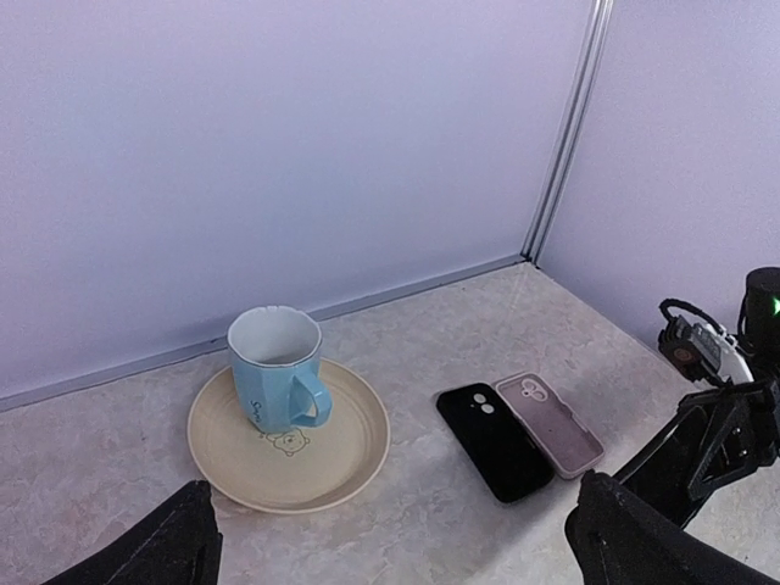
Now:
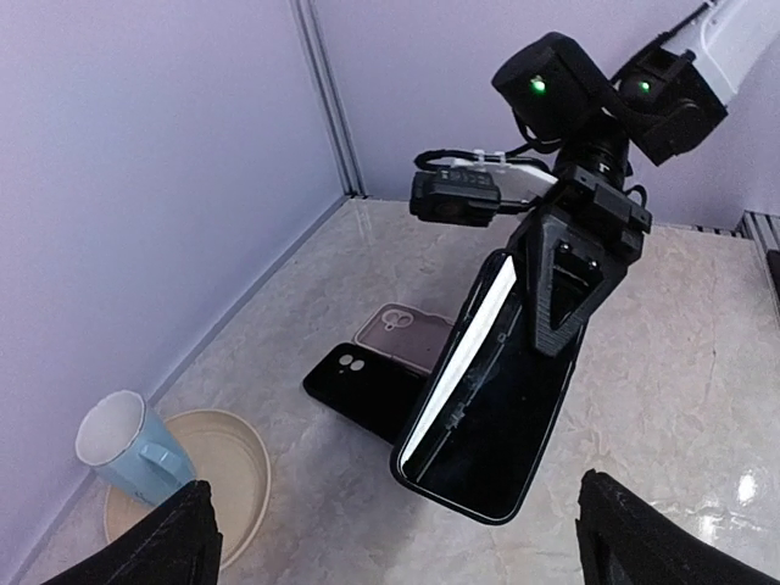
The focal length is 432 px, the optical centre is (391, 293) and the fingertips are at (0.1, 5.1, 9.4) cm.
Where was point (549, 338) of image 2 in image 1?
[696, 486]
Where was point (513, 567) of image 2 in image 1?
out of view
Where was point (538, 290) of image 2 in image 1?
[708, 450]
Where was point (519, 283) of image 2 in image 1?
[694, 436]
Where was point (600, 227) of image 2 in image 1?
[762, 430]
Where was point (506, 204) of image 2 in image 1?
[716, 376]
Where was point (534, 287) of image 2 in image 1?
[706, 446]
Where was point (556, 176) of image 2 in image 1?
[754, 376]
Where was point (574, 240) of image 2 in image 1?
[744, 429]
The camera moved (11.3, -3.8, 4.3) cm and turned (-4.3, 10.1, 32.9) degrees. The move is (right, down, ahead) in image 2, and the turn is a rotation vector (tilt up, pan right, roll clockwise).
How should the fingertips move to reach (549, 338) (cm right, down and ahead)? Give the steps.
Same point in image 1: (696, 486)
Lens distortion: too large to triangulate
Depth by eye ≈ 23.0 cm
Right of the camera ≈ 8.8 cm
Down from the camera ≈ 2.5 cm
From the fingertips = (right, down, depth) − fingertips = (8.8, 2.5, 23.0) − (0.1, 5.1, 9.4) = (8.7, -2.6, 13.6) cm
Would closing now pinch that exact spot? no
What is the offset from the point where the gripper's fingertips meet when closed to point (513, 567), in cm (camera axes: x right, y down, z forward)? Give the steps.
Same point in image 1: out of view, so can't triangulate
Depth by eye ≈ 27.2 cm
Right of the camera ≈ 9.3 cm
Down from the camera ≈ 20.7 cm
From the fingertips = (right, down, depth) − fingertips = (9.3, 20.7, 27.2) − (0.1, 5.1, 9.4) = (9.2, 15.6, 17.8) cm
Would closing now pinch that exact spot? no
